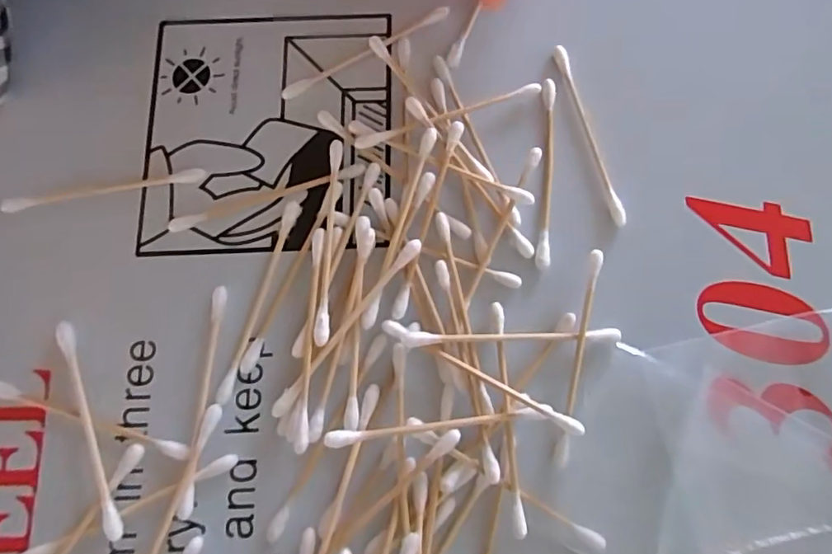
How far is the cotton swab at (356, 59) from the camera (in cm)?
21.6
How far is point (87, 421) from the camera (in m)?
0.181
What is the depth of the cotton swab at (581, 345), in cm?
18.8
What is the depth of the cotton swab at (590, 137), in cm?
21.0
